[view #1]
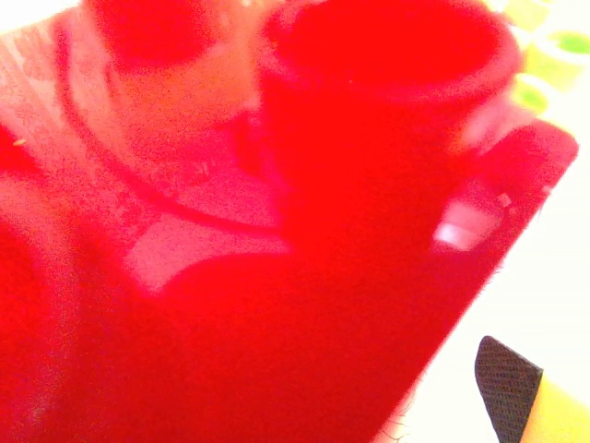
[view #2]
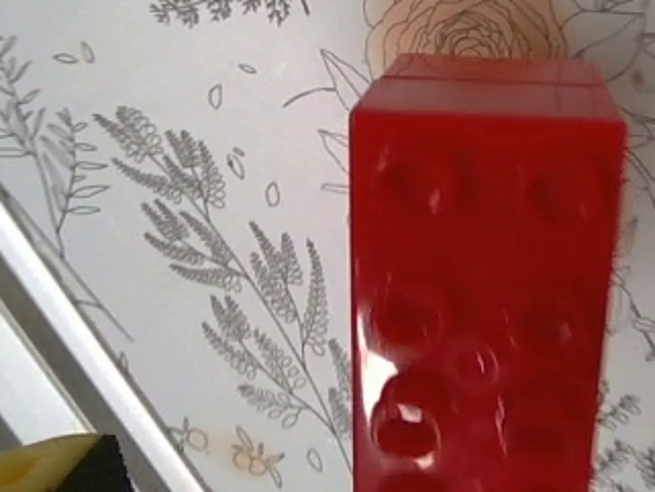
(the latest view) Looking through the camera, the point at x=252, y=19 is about 6.6 in away.
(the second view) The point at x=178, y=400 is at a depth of 8.3 in.
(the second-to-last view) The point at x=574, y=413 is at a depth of 2.4 in.
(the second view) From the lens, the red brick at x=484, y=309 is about 3.7 in away.
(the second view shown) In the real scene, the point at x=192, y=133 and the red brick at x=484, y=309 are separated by 4.1 in, point to point.
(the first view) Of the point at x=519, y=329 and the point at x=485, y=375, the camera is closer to the point at x=485, y=375.
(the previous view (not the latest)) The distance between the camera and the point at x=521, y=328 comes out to 5.4 in.
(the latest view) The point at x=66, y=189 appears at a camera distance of 7.6 in.
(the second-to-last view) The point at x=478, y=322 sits 5.4 in from the camera.
